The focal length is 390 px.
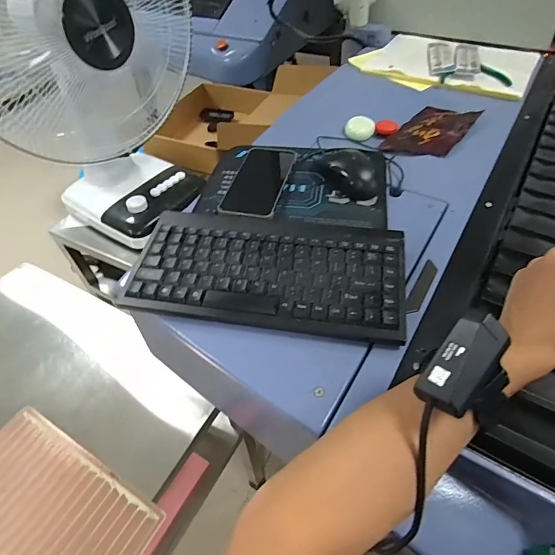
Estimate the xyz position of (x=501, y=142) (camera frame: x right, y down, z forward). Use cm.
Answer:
(36.1, -21.8, 62.5)

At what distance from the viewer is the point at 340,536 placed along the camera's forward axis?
241mm

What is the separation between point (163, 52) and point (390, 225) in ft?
2.146

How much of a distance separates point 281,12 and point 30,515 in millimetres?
1554

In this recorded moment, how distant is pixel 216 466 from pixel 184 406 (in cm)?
13.9

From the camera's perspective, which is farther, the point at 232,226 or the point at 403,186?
the point at 403,186

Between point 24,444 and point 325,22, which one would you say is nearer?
point 24,444

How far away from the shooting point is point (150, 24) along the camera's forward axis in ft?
2.582

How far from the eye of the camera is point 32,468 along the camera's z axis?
0.600 m

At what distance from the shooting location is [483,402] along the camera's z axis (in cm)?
26.4

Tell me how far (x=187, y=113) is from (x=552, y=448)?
1342 mm

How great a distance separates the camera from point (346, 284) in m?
0.402

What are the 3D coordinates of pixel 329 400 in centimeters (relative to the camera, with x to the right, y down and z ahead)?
(4.6, 10.9, 34.4)

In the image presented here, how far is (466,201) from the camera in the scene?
1.688 feet

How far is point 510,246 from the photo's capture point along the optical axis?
46.7cm

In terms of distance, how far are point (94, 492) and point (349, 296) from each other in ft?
1.584

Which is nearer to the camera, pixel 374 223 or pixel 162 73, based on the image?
pixel 374 223

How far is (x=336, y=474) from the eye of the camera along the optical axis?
0.858 feet

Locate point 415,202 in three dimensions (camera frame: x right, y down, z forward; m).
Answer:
(0.188, -0.102, 0.528)

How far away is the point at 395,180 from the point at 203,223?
28.3 centimetres

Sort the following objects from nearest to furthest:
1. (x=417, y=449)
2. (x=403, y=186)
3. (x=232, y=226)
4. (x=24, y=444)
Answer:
(x=417, y=449) → (x=232, y=226) → (x=403, y=186) → (x=24, y=444)

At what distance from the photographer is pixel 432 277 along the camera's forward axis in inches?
17.11

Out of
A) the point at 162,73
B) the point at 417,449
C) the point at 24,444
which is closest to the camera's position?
the point at 417,449
